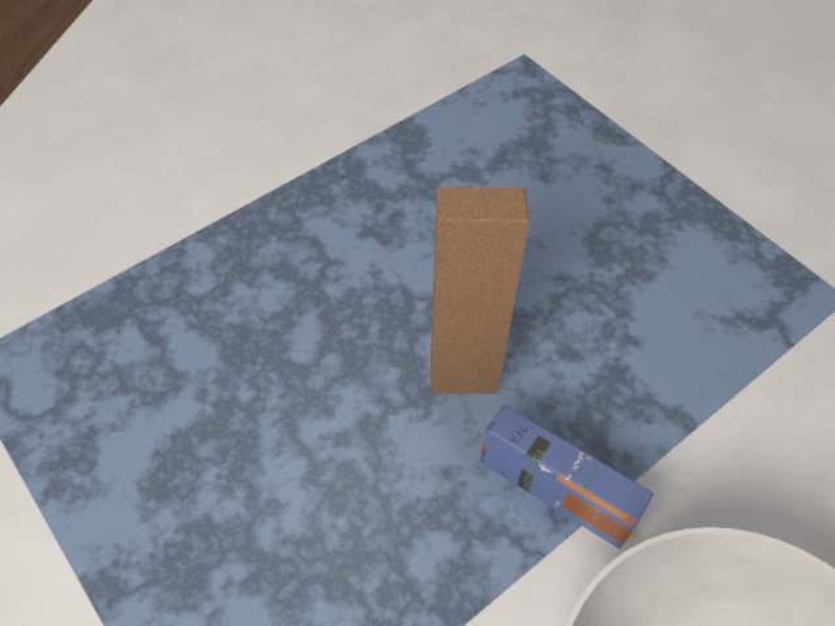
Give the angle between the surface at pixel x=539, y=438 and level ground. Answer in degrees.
0
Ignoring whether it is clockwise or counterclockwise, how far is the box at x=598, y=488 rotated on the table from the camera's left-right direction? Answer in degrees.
35
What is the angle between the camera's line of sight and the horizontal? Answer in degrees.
56
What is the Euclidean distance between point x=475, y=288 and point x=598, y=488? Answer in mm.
111
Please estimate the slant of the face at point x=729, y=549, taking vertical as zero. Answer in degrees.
6
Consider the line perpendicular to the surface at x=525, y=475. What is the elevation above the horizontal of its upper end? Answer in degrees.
0
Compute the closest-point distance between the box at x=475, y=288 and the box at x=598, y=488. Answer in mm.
27
